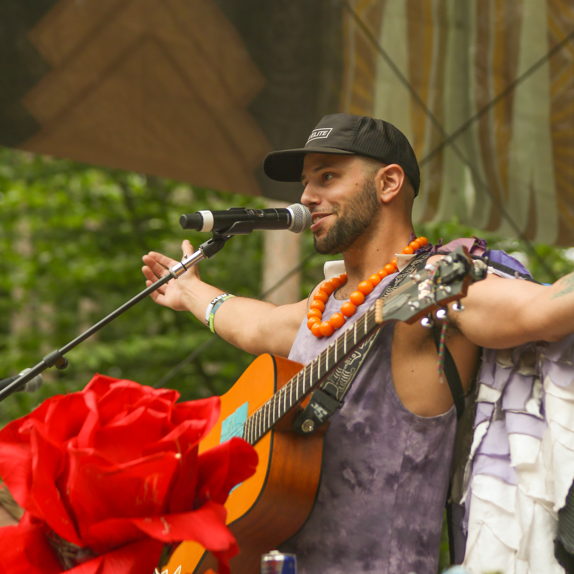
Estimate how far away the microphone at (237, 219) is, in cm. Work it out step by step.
Edge pixels: (179, 221), (311, 216)
True size across the view ~ 21.4 cm
Size in the image = sqrt((311 - 179)**2 + (221 - 216)**2) = 132 px
Focal length ~ 3760 px
Depth = focal length * true size / size in the image = 3760 * 21.4 / 132 = 609.6 cm
